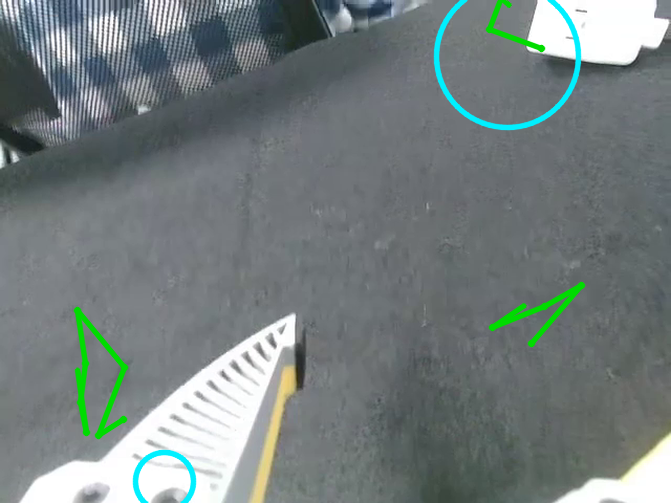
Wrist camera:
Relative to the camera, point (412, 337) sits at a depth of 16.6 cm.
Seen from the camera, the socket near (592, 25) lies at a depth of 21.7 cm.
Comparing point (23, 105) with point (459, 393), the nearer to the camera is point (459, 393).
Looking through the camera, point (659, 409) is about 12.7 cm away.
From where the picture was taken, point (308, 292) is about 19.7 cm away.
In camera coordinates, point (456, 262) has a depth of 18.2 cm.
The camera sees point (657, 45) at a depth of 21.1 cm.
